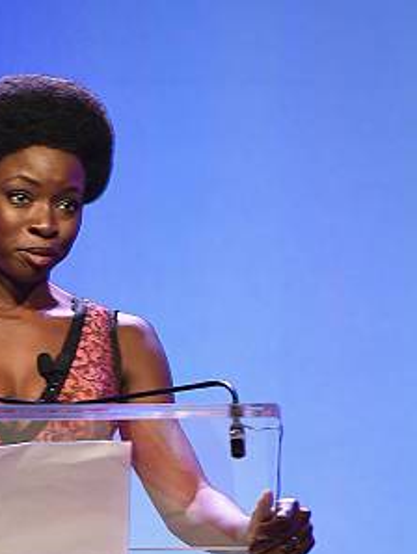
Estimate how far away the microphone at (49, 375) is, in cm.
1203.1
